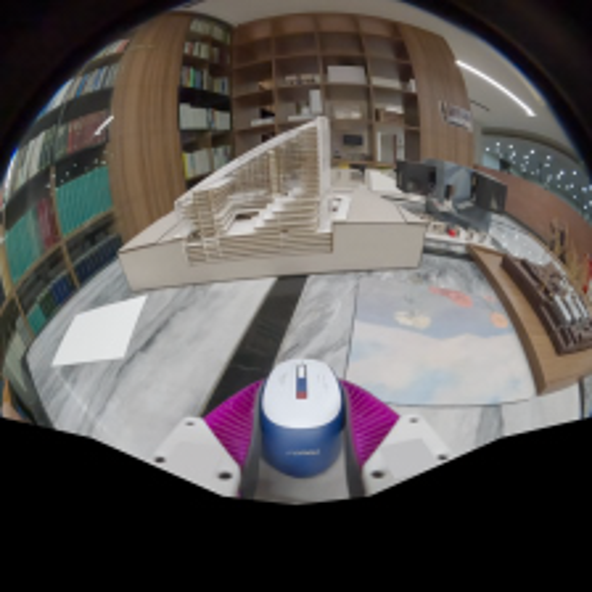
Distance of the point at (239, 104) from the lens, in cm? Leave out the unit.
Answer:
221.1
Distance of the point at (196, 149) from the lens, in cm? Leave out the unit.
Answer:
203.9
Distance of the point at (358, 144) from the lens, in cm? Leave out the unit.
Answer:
373.0
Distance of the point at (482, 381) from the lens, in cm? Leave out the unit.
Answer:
17.9
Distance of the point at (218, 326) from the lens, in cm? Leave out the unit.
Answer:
28.8
